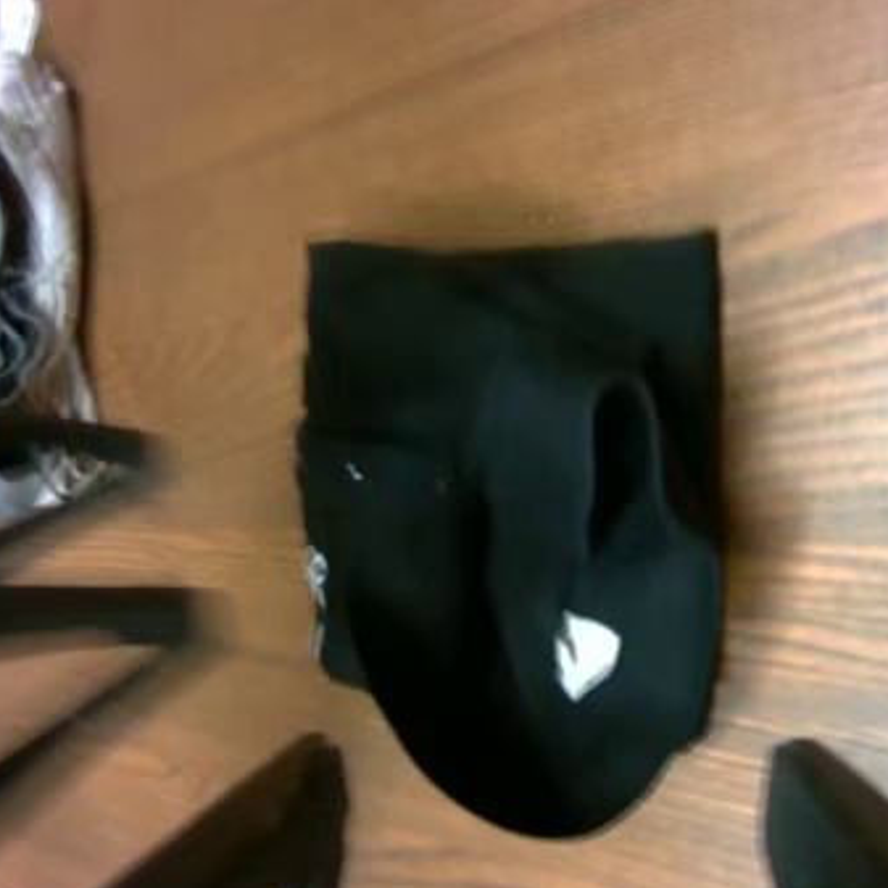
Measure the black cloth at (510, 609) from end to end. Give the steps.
Physical size ≈ 23.1 cm
Opposite edges: (507, 251), (513, 828)
Size in the image = √((513 - 507)² + (828 - 251)²) = 577 px
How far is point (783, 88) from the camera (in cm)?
29.5
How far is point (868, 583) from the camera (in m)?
0.303
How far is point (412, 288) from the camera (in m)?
0.351
